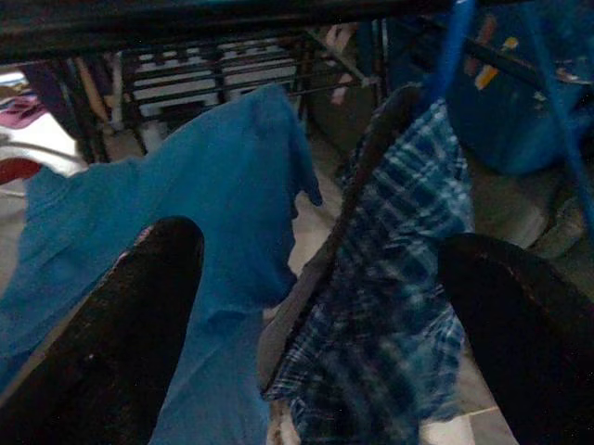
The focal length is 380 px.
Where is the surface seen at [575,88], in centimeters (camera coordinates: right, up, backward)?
(40.5, 19.7, -54.4)

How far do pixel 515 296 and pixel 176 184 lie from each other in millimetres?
204

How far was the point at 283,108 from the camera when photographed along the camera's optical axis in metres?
0.295

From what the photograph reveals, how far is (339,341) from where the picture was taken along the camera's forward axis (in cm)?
17.4

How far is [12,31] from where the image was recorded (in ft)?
0.315

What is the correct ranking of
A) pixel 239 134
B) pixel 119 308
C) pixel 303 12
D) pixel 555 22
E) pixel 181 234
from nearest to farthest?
pixel 119 308
pixel 181 234
pixel 303 12
pixel 239 134
pixel 555 22

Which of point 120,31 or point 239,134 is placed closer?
point 120,31

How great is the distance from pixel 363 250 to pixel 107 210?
4.78 inches

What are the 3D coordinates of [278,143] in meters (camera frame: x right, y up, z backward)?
(-0.017, 0.063, -0.298)

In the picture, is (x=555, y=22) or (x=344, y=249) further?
(x=555, y=22)

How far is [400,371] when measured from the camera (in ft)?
0.483

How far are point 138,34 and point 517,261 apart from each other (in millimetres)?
118

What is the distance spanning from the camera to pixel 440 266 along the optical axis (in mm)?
103

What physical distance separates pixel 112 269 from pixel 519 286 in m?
0.077

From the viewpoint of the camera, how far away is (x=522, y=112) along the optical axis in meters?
0.608

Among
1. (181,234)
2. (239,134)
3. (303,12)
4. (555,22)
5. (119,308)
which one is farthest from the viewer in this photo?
(555,22)

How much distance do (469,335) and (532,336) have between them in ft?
0.069

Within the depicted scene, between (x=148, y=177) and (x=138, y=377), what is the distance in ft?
0.532

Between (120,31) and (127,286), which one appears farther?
(120,31)

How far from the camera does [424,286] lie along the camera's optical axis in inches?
5.90

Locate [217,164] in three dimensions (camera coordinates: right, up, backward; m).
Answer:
(-0.058, 0.041, -0.265)

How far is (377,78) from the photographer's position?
757 mm

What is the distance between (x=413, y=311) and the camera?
15.1 centimetres
